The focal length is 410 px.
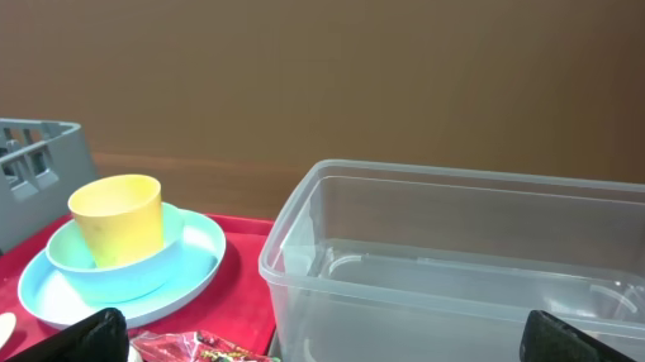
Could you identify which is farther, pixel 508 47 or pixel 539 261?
pixel 508 47

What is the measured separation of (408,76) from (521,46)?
144 mm

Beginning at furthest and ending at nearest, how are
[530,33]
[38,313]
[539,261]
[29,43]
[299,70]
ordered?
[29,43], [299,70], [530,33], [539,261], [38,313]

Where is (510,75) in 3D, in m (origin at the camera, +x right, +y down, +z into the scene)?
(0.244, -0.138, 0.530)

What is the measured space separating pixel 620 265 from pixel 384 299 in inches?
11.10

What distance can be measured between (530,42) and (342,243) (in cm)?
34.7

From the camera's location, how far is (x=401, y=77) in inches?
21.98

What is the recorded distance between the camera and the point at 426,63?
54.5 cm

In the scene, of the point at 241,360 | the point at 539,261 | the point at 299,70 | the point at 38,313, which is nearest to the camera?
the point at 241,360

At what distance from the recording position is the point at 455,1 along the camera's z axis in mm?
506

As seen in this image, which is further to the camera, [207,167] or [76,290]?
[207,167]

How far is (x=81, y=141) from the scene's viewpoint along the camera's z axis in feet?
1.655

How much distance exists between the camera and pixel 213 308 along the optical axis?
0.360 metres

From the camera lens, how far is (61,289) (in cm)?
37.5

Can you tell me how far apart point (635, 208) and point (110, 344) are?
0.416 m

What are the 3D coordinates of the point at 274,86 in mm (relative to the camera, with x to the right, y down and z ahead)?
(-70, -138, 598)

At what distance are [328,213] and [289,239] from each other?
121mm

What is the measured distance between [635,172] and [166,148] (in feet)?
2.291

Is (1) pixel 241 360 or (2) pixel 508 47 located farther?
(2) pixel 508 47

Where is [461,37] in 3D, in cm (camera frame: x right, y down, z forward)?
(17.9, -18.4, 52.2)

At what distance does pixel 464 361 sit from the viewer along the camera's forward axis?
0.251m

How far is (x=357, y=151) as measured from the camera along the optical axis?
0.618 meters

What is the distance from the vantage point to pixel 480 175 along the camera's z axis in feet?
1.234
